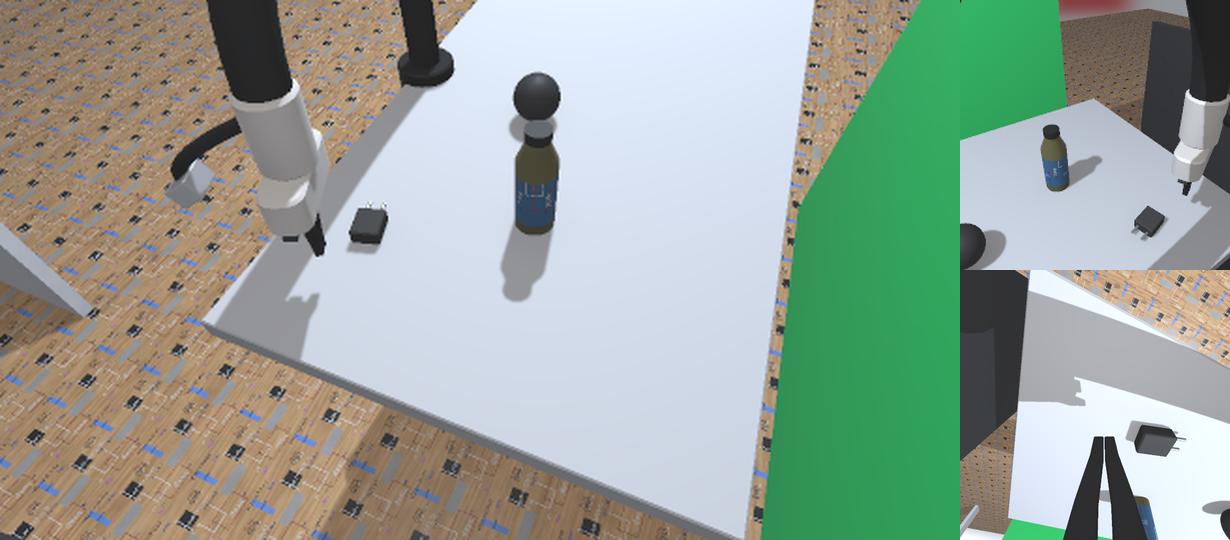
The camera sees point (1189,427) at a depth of 0.16 metres.
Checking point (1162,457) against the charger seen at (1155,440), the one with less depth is the charger seen at (1155,440).
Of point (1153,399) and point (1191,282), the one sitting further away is point (1191,282).
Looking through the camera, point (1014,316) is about 0.44 metres away.
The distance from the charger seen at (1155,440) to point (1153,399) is 0.05 metres.
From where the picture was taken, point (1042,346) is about 0.13 metres away.
